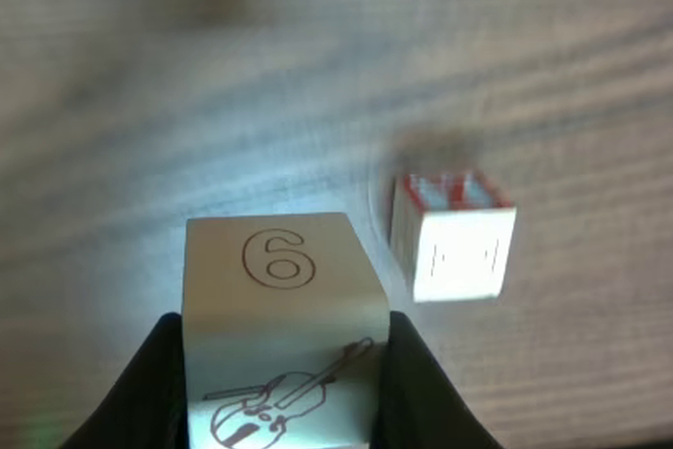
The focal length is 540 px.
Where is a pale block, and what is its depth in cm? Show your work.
Pixel: (285, 310)
Opposite edges: (183, 332), (387, 332)
Size in pixels = 387 - 183 = 204 px
Physical size ~ 3.1 cm
Distance = focal length * physical size / size in pixels = 540 * 3.1 / 204 = 8.2 cm
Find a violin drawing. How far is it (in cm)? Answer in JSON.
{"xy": [249, 420], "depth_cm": 8.5}
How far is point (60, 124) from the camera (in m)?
0.168
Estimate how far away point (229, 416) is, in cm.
8.4
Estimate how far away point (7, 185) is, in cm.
17.5
